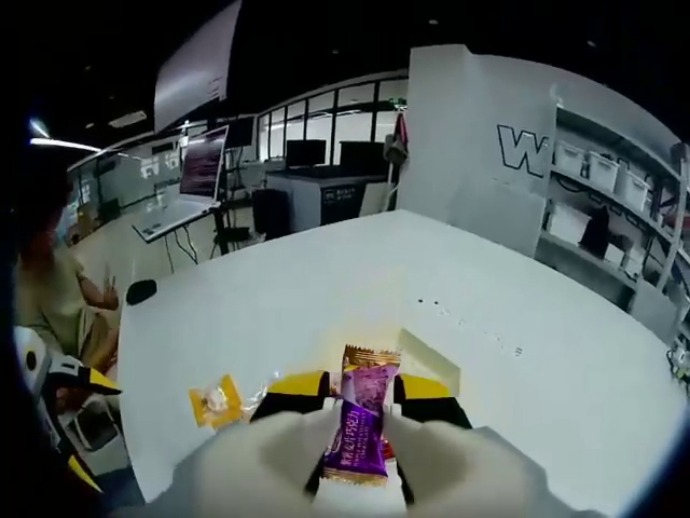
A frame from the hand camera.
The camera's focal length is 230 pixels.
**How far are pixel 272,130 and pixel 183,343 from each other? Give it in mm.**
approximately 5802 millimetres

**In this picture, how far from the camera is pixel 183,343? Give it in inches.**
approximately 11.5 inches

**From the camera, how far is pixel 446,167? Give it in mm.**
approximately 2113 millimetres

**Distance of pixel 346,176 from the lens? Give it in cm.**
approximately 219.2 centimetres

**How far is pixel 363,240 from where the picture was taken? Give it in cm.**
approximately 72.3 centimetres

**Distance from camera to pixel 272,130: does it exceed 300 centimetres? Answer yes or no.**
yes

